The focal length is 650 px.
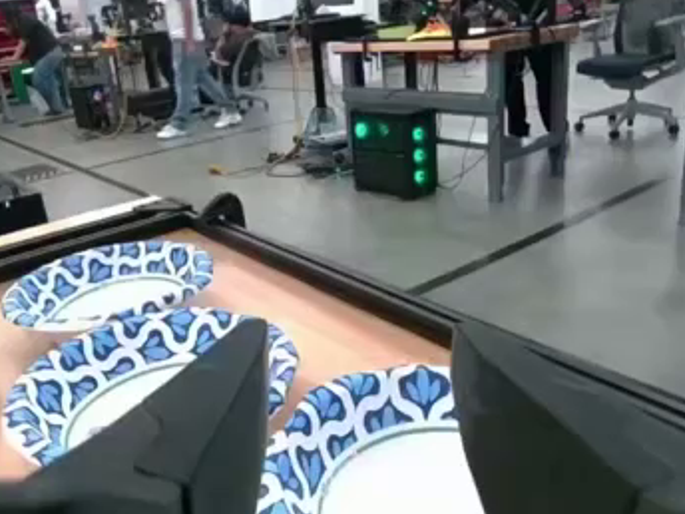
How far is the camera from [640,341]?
225.9cm

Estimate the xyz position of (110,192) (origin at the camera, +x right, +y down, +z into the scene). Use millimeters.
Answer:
(-1560, -434, 4163)

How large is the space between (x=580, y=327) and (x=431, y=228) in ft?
4.027

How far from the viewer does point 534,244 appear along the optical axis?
3.152m

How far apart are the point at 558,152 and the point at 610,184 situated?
1.665ft

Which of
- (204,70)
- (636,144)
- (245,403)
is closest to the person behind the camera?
(245,403)

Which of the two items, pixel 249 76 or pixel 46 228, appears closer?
pixel 46 228

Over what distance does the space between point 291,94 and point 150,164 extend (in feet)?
6.666

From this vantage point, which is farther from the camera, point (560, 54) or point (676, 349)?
point (560, 54)

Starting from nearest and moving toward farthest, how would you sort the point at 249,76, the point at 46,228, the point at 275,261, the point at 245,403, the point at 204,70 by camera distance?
the point at 245,403
the point at 275,261
the point at 46,228
the point at 204,70
the point at 249,76

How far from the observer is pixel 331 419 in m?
0.361

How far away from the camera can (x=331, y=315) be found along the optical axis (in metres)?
0.555

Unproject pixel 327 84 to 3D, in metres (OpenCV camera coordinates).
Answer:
(-0.132, -1.383, 5.121)

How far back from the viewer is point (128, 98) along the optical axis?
580.0 cm

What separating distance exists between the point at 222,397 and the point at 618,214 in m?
3.671

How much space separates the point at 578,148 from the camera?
15.598 feet

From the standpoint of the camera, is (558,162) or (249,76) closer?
(558,162)

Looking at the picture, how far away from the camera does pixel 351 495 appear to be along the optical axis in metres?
0.339

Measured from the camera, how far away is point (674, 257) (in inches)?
113.84

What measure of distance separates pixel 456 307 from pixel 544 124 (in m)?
2.005

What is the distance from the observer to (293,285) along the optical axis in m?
0.622

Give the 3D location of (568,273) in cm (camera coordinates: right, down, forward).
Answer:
(95.6, 7.1, 281.5)

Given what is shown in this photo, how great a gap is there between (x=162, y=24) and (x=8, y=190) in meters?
3.914
